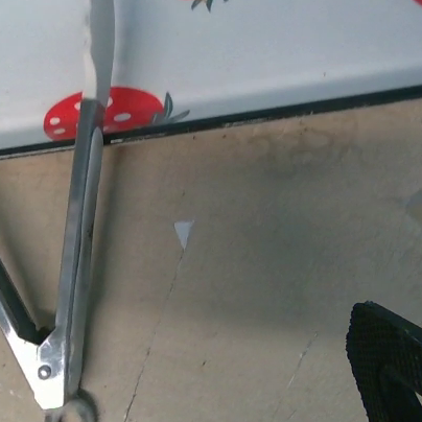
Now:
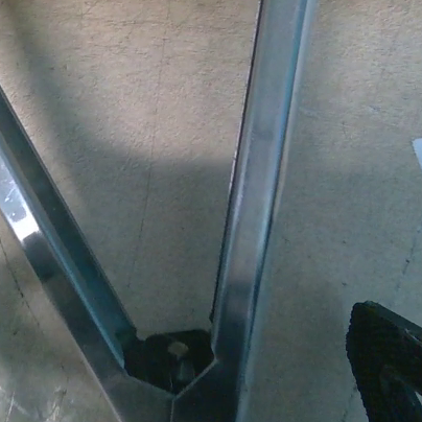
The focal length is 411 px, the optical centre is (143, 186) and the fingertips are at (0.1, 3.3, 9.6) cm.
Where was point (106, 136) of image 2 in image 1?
[28, 233]
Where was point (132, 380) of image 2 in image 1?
[20, 340]
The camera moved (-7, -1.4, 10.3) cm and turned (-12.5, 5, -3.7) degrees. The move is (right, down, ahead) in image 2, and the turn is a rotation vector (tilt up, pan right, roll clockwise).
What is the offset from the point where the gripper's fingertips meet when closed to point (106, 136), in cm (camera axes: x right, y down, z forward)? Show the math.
Match in image 1: (28, 233)
Lens distortion: small
With the camera's turn undone = (28, 233) rotated by (12.5, -5, 3.7) degrees = (-12, 134)
Shift in x = -12 - 106 = -118 px
Pixels from centre = -12 - 143 = -155 px
Depth = (focal length · move right - pixels from centre · move ahead) / shift = (411 · (-7) - (-155) · 10.3) / (-118) = (-2877 - (-1596.5)) / (-118) = -1280.5 / (-118) = 10.9 cm
Right of the camera = (x - centre x) · depth / focal length = (106 - 143) · 10.9 / 411 = -1.0 cm
Down from the camera = (y - centre y) · depth / focal length = (136 - 186) · 10.9 / 411 = -1.3 cm
From the fingertips = (right, down, depth) - fingertips = (-1.0, -1.3, 10.9) - (0.1, 3.3, 9.6) = (-1.1, -4.6, 1.3) cm
Between the fingers? no
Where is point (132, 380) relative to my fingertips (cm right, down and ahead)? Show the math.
Match in image 1: (20, 340)
Lens distortion: small
With the camera's turn undone = (20, 340) rotated by (12.5, -5, 3.7) degrees = (-19, 238)
Shift in x = -19 - 132 = -151 px
Pixels from centre = -19 - 143 = -162 px
Depth = (focal length · move right - pixels from centre · move ahead) / shift = (411 · (-7) - (-162) · 10.3) / (-151) = (-2877 - (-1668.6)) / (-151) = -1208.4 / (-151) = 8.0 cm
Right of the camera = (x - centre x) · depth / focal length = (132 - 143) · 8.0 / 411 = -0.2 cm
Down from the camera = (y - centre y) · depth / focal length = (380 - 186) · 8.0 / 411 = 3.8 cm
From the fingertips = (right, down, depth) - fingertips = (-0.2, 3.8, 8.0) - (0.1, 3.3, 9.6) = (-0.3, 0.5, -1.6) cm
Between the fingers? yes
